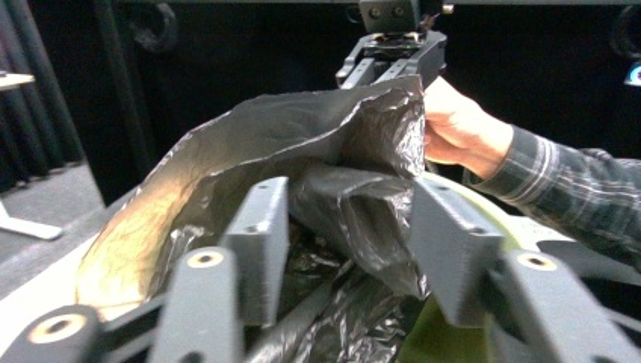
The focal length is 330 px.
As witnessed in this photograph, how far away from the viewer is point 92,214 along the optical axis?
177.9 centimetres

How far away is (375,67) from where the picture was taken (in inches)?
10.02

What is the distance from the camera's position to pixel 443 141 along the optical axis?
12.01 inches

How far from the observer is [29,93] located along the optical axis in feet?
6.624

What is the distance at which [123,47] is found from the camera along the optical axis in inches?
54.39

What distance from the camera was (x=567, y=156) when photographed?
1.051 feet

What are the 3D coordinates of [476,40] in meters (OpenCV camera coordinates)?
(0.537, -0.486, 1.120)

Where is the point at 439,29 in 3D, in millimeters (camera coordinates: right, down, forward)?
(412, -529, 1136)

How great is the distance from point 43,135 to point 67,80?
121.4 centimetres

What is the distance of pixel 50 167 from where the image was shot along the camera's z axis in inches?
87.24

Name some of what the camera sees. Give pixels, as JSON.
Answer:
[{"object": "bag", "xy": [356, 204]}]

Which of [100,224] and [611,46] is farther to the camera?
[100,224]

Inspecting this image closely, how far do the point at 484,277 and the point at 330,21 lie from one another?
1308 millimetres

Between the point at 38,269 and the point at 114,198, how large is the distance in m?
0.403

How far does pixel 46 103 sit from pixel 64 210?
822 mm

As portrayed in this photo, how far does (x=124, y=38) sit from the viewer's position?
4.558ft

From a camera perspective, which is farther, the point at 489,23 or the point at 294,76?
the point at 294,76

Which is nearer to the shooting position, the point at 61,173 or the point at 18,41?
the point at 18,41
